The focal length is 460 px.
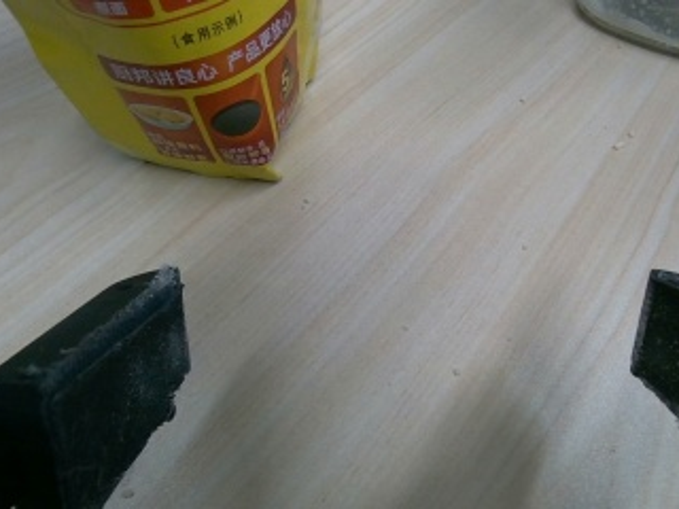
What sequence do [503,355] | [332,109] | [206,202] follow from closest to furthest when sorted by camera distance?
1. [503,355]
2. [206,202]
3. [332,109]

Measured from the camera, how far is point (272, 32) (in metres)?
0.105

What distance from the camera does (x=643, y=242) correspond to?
138 mm

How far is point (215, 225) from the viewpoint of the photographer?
13.6cm

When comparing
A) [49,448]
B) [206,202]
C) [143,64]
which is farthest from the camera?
[206,202]

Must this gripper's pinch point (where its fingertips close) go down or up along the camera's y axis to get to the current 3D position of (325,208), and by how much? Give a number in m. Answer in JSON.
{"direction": "up", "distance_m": 0.021}

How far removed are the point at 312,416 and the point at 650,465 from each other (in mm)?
82

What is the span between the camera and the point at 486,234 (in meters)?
0.137

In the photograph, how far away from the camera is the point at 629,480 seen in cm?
10.4

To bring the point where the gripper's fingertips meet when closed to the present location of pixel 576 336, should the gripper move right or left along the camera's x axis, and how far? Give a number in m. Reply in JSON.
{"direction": "right", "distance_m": 0.048}

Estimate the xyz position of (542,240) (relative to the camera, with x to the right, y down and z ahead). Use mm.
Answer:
(62, -4, 137)

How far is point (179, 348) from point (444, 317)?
0.069m

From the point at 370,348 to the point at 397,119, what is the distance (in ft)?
0.275

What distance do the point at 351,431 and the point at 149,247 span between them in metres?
0.074

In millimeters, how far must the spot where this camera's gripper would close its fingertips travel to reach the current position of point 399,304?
14

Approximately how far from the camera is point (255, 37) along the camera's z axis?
0.102m

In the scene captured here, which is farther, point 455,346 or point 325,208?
point 325,208

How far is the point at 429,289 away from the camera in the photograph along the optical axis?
0.418 feet

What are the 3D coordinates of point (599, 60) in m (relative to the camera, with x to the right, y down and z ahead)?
(0.108, -0.080, 0.183)

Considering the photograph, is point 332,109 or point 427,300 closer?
point 427,300

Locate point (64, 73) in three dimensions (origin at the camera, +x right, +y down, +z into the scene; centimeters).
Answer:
(-6.1, -4.1, 10.7)

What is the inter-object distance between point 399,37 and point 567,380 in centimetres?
14.3

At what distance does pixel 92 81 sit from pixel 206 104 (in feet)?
0.083

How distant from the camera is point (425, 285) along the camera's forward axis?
0.128 meters

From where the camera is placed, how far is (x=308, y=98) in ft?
0.538

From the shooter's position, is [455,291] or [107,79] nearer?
[107,79]

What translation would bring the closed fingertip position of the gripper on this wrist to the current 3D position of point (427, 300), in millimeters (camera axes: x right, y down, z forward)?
(7, 5, 13)
